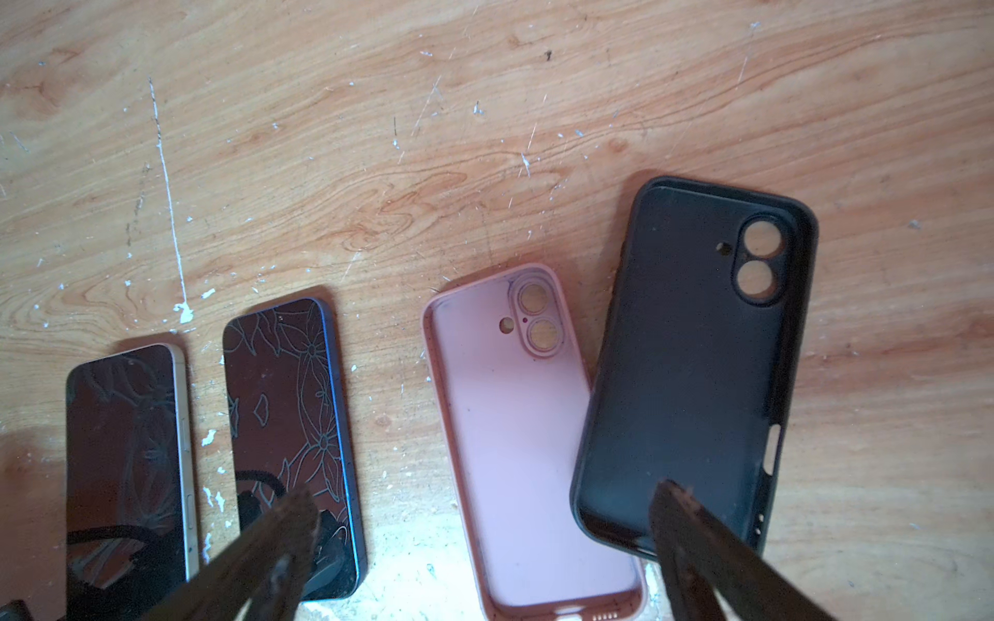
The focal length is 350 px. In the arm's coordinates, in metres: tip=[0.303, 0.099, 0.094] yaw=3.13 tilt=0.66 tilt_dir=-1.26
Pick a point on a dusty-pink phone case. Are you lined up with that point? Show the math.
Dusty-pink phone case: at (528, 446)
Going straight down, the gripper lands at: (526, 440)
Error right in the image ≈ 0.001 m
Error up in the image ≈ -0.003 m
Image right, in the arm's axes = (cos(yaw), sin(yaw)) = (cos(3.13), sin(3.13)) = (-1.000, 0.012)
Image up, in the arm's axes = (-sin(yaw), cos(yaw)) = (-0.012, -1.000)
Move = error right × image right + error up × image up = 0.001 × (-1.000, 0.012) + (-0.003) × (-0.012, -1.000) = (-0.001, 0.003) m
Target = tip + move = (0.303, 0.099) + (-0.001, 0.003) = (0.302, 0.102) m
Length of the move = √((-0.001)² + 0.003²) = 0.003 m
Lined up (within 0.02 m)? 0.003 < 0.02, so yes
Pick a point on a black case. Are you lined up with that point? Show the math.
Black case: at (695, 344)
Going straight down, the gripper lands at: (526, 440)
Error right in the image ≈ 0.076 m
Error up in the image ≈ 0.044 m
Image right, in the arm's axes = (cos(yaw), sin(yaw)) = (cos(3.13), sin(3.13)) = (-1.000, 0.012)
Image up, in the arm's axes = (-sin(yaw), cos(yaw)) = (-0.012, -1.000)
Move = error right × image right + error up × image up = 0.076 × (-1.000, 0.012) + 0.044 × (-0.012, -1.000) = (-0.077, -0.043) m
Target = tip + move = (0.303, 0.099) + (-0.077, -0.043) = (0.226, 0.056) m
Length of the move = √((-0.077)² + (-0.043)²) = 0.088 m
Lined up (within 0.02 m)? 0.088 ≥ 0.02, so no
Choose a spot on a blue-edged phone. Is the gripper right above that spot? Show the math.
Blue-edged phone: at (290, 419)
Going straight down, the gripper lands at: (526, 440)
Error right in the image ≈ -0.131 m
Error up in the image ≈ 0.003 m
Image right, in the arm's axes = (cos(yaw), sin(yaw)) = (cos(3.13), sin(3.13)) = (-1.000, 0.012)
Image up, in the arm's axes = (-sin(yaw), cos(yaw)) = (-0.012, -1.000)
Move = error right × image right + error up × image up = -0.131 × (-1.000, 0.012) + 0.003 × (-0.012, -1.000) = (0.131, -0.005) m
Target = tip + move = (0.303, 0.099) + (0.131, -0.005) = (0.434, 0.094) m
Length of the move = √(0.131² + (-0.005)²) = 0.131 m
Lined up (within 0.02 m)? 0.131 ≥ 0.02, so no
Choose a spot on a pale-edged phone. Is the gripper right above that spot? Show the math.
Pale-edged phone: at (128, 452)
Going straight down, the gripper lands at: (526, 440)
Error right in the image ≈ -0.250 m
Error up in the image ≈ -0.021 m
Image right, in the arm's axes = (cos(yaw), sin(yaw)) = (cos(3.13), sin(3.13)) = (-1.000, 0.012)
Image up, in the arm's axes = (-sin(yaw), cos(yaw)) = (-0.012, -1.000)
Move = error right × image right + error up × image up = -0.250 × (-1.000, 0.012) + (-0.021) × (-0.012, -1.000) = (0.250, 0.018) m
Target = tip + move = (0.303, 0.099) + (0.250, 0.018) = (0.553, 0.117) m
Length of the move = √(0.250² + 0.018²) = 0.251 m
Lined up (within 0.02 m)? 0.251 ≥ 0.02, so no
